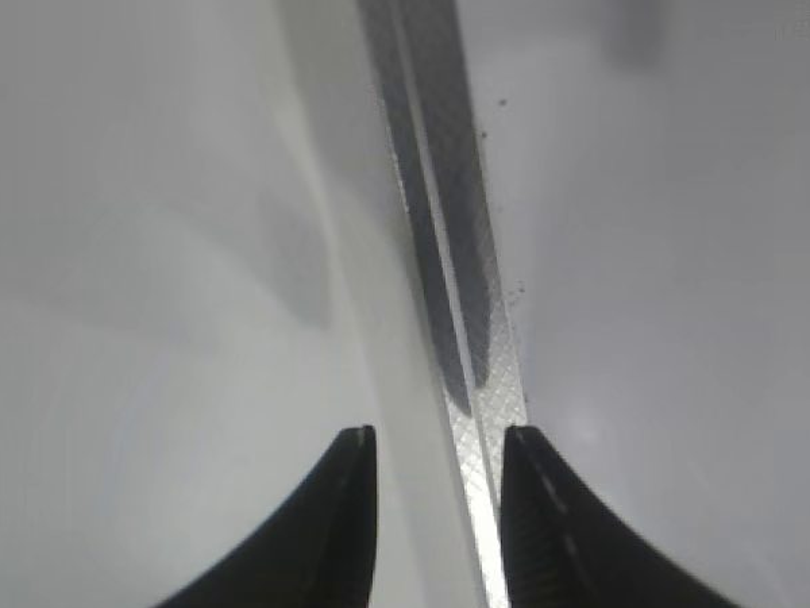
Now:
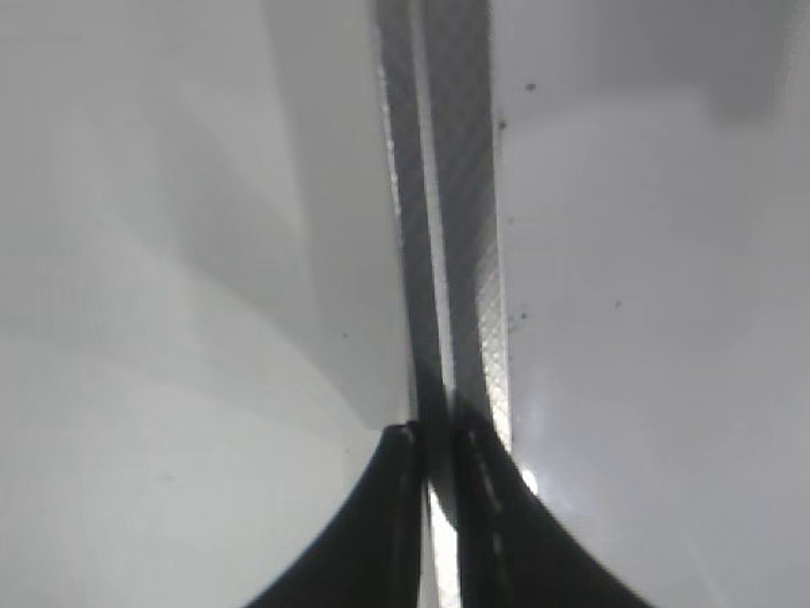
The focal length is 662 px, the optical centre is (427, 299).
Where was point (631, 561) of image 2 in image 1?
[650, 517]
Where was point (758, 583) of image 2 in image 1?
[771, 536]
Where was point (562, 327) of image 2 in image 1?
[567, 306]
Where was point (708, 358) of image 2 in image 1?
[696, 326]
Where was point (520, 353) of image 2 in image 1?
[533, 330]
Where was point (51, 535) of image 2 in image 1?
[152, 514]
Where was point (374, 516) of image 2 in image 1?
on the gripper
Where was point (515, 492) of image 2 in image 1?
on the gripper
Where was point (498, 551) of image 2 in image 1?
on the gripper
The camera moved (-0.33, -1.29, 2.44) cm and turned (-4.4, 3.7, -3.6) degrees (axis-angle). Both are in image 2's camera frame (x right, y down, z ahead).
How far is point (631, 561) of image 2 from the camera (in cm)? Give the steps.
Match in image 1: (650, 517)
Lens distortion: small
Without the rotation = (650, 517) rotated by (4.4, -3.7, 3.6) degrees = (587, 470)
Parallax in y = 470 − 561 = -91 px
Pixels from centre = 470 − 299 = 171 px
Depth = (focal length × move down − pixels from centre × move ahead) ÷ parallax = (662 × (-1.29) − 171 × 2.44) ÷ (-91) = (-853.98 − 417.24) ÷ (-91) = -1271.22 ÷ (-91) = 14.0 cm
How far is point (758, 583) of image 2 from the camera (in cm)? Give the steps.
Match in image 1: (771, 536)
Lens distortion: small
Without the rotation = (771, 536) rotated by (4.4, -3.7, 3.6) degrees = (698, 493)
Parallax in y = 493 − 583 = -90 px
Pixels from centre = 493 − 299 = 194 px
Depth = (focal length × move down − pixels from centre × move ahead) ÷ parallax = (662 × (-1.29) − 194 × 2.44) ÷ (-90) = (-853.98 − 473.36) ÷ (-90) = -1327.34 ÷ (-90) = 14.7 cm
